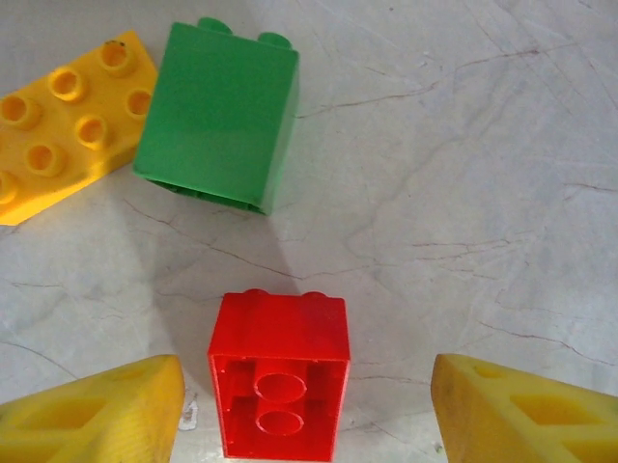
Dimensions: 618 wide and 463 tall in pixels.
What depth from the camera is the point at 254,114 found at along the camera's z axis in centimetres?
8.9

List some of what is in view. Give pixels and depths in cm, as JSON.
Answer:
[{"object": "loose red brick", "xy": [280, 376], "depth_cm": 9.4}]

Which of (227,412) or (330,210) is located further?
(330,210)

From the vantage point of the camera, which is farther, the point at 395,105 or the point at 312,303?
the point at 395,105

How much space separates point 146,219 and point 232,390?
2.32 inches

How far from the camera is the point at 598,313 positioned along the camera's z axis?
0.119 m

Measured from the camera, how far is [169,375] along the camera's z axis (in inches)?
3.35

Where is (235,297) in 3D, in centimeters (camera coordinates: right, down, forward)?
(-1.7, 1.7, 9.7)

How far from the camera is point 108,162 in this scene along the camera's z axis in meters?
0.111

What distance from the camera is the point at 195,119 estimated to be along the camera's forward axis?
0.089 m

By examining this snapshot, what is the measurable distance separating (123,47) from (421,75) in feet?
0.299

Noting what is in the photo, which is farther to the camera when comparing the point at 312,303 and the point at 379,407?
the point at 379,407

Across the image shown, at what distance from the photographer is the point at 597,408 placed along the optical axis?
0.064 meters

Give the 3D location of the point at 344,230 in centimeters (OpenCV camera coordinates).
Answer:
(1.3, -0.1, 11.9)

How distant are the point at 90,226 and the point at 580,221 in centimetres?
15.6

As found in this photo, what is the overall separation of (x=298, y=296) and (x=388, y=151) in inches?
2.19

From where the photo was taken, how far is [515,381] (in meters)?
0.074

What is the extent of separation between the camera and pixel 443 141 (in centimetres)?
12.1
